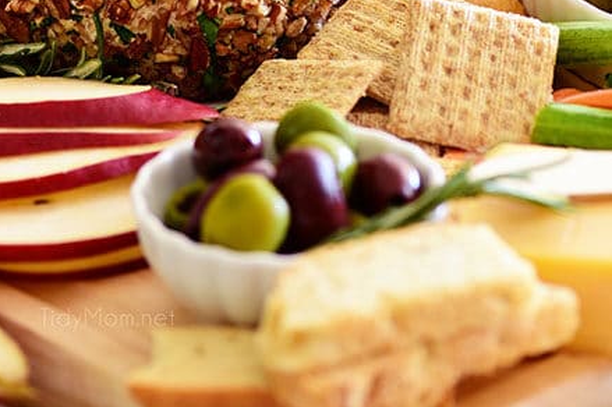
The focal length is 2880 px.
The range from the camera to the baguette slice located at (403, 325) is 63.6 centimetres.
